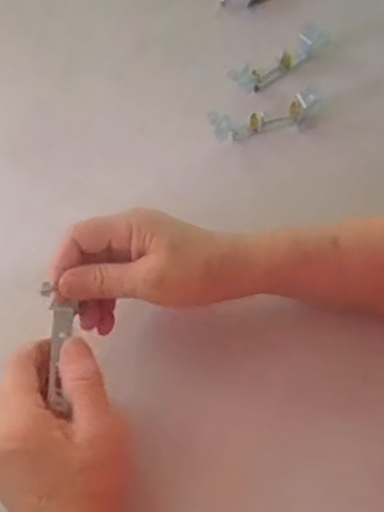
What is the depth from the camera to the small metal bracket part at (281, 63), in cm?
59.2
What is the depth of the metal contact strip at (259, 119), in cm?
56.1
